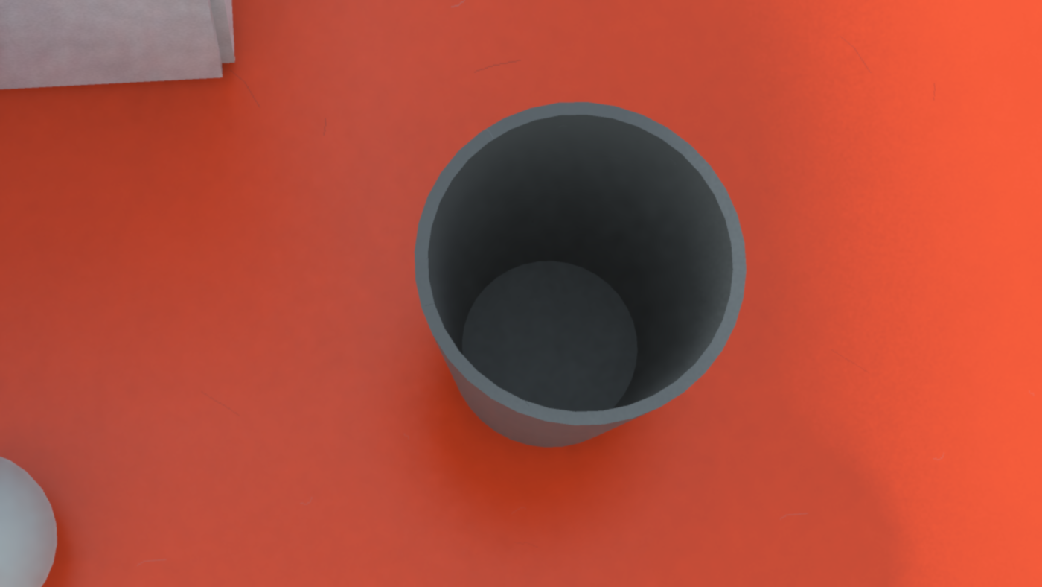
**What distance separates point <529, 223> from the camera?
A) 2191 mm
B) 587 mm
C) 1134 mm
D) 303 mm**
B) 587 mm

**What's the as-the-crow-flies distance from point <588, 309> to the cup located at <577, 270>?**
11 mm

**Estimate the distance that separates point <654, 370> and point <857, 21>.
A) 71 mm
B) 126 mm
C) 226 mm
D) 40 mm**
B) 126 mm

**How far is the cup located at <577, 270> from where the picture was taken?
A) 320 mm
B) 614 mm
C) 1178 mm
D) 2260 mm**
B) 614 mm

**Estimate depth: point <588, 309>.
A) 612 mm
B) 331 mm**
A) 612 mm

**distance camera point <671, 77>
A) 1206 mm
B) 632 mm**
B) 632 mm

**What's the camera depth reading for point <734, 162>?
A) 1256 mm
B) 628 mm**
B) 628 mm

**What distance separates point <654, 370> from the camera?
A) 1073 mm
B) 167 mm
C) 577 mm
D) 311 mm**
C) 577 mm

